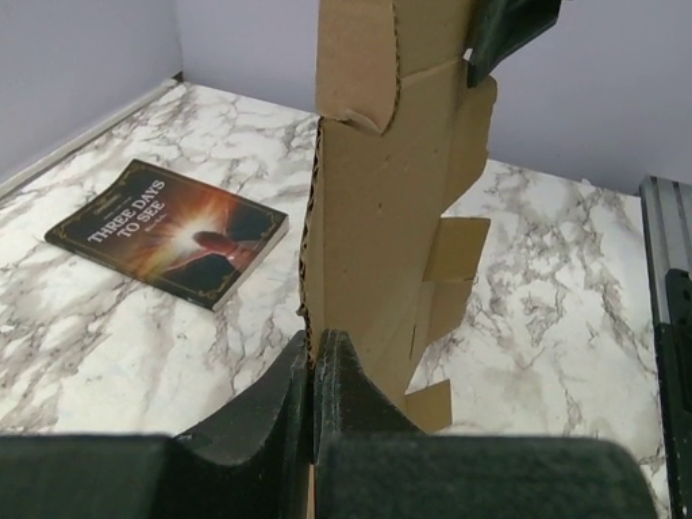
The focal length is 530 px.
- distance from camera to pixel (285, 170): 0.687 metres
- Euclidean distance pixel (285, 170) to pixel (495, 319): 0.329 metres
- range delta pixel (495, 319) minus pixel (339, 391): 0.423 metres
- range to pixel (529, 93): 0.732 metres
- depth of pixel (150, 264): 0.522 metres
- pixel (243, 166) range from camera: 0.686 metres
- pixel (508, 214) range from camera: 0.661 metres
